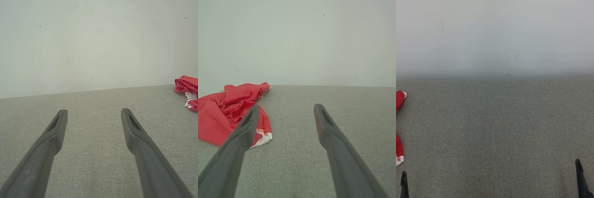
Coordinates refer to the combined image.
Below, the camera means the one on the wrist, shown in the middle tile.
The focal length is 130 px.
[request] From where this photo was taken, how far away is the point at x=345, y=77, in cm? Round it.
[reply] ~68 cm
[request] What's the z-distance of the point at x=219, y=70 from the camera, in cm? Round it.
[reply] ~65 cm
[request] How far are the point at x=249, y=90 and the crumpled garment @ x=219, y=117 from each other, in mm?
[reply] ~121 mm
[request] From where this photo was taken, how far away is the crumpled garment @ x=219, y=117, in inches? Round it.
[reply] ~10 in
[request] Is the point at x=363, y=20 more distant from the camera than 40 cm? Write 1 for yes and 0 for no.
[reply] 1
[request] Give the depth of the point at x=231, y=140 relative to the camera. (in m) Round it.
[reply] ~0.07 m
